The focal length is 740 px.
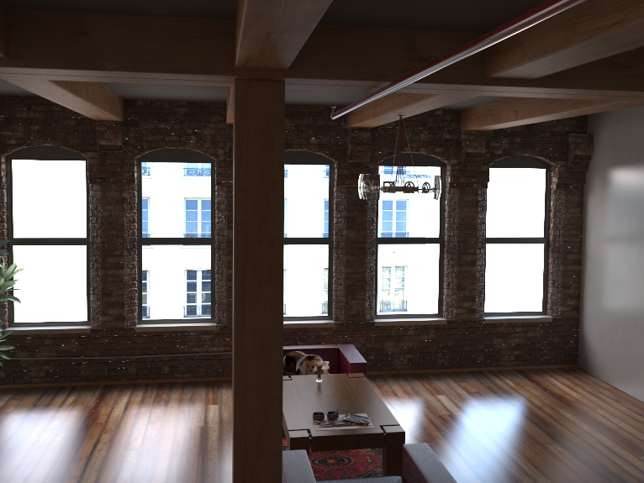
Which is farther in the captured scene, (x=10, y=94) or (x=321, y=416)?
(x=10, y=94)

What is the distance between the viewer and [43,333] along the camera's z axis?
894 cm

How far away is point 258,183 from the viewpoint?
14.3 feet

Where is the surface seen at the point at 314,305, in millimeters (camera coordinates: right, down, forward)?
(-88, 813, 9535)

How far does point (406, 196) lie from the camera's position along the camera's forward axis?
269 inches

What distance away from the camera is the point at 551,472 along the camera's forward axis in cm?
638

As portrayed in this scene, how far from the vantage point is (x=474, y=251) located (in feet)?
31.4

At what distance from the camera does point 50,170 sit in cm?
898

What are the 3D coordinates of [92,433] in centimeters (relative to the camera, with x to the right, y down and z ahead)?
(-222, 186, 739)

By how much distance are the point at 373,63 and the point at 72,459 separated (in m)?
4.59

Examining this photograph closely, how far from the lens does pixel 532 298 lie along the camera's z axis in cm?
993

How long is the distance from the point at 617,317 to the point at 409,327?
2.55m

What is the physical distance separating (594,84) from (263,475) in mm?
3115

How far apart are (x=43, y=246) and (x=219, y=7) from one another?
236 inches

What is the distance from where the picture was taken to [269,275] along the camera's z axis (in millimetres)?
4426

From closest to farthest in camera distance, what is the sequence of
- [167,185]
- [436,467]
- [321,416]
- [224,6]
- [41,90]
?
1. [224,6]
2. [436,467]
3. [41,90]
4. [321,416]
5. [167,185]

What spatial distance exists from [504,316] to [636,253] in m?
2.04

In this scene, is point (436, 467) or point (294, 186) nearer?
point (436, 467)

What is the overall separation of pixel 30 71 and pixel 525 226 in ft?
23.6

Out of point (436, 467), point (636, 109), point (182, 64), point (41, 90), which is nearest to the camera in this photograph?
point (182, 64)

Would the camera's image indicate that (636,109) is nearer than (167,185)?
Yes

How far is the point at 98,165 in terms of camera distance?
882 centimetres

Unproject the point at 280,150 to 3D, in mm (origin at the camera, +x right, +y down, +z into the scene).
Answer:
(-242, -532, 4367)
